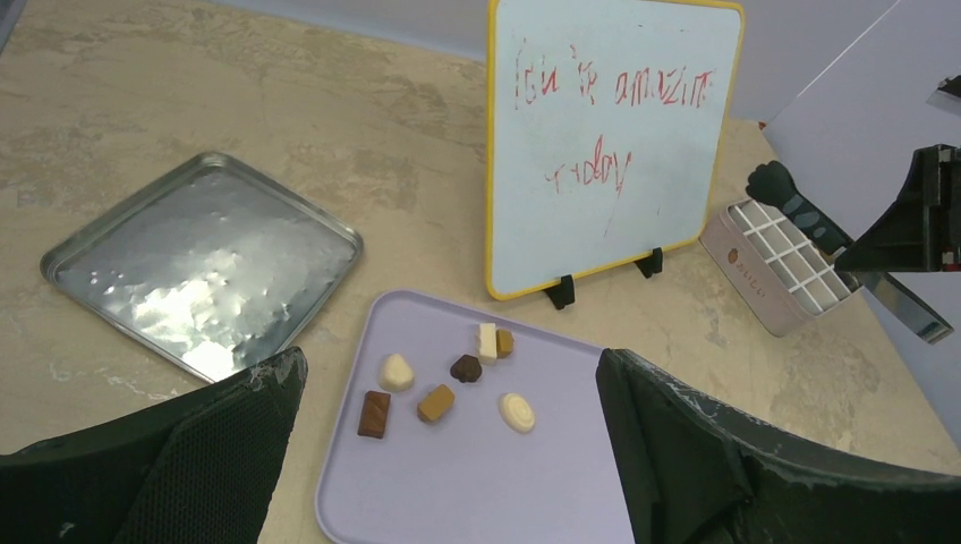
(1) in the photo, does the brown bar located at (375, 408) have to go down or up to get to the tray located at (211, 263)?
a. down
b. up
Solution: b
(2) which direction does the tray located at (211, 263) need to be dragged to reach the brown bar, right or left?
a. left
b. right
Solution: b
